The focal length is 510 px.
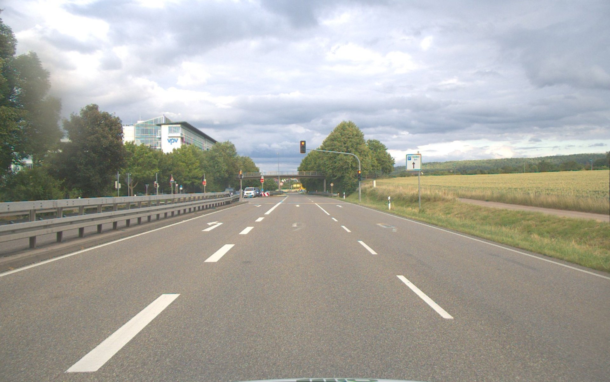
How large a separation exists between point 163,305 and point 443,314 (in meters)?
3.52

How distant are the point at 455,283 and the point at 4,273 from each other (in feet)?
25.4

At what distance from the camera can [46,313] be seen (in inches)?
245

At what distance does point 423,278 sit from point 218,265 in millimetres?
3899

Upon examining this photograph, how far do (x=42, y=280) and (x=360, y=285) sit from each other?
5166 mm

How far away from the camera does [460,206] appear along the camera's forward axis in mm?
32279

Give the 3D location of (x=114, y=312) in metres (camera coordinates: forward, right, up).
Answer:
(6.30, -2.40, -1.45)

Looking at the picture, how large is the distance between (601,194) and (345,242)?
18.5 metres

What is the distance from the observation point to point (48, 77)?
32.0 metres

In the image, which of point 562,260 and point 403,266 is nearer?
point 403,266

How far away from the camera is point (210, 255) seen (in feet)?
37.4

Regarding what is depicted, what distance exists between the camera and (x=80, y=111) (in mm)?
46791

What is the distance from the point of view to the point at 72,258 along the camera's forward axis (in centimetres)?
1097

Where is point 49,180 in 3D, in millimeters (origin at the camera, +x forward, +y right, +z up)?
(37305, -18985, 488)

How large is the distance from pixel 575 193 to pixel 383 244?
19626 millimetres

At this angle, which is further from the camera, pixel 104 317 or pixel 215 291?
pixel 215 291

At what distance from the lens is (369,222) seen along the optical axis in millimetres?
22939

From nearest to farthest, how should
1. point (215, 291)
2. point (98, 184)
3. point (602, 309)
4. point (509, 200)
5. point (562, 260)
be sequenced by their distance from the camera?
point (602, 309), point (215, 291), point (562, 260), point (509, 200), point (98, 184)

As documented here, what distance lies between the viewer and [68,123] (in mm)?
46605

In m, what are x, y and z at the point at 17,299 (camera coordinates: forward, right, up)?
(7.01, -3.99, -1.45)

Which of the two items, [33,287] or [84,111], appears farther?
[84,111]

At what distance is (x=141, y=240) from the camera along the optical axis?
49.2 feet

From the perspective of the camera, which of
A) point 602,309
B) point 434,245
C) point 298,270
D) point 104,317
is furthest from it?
point 434,245
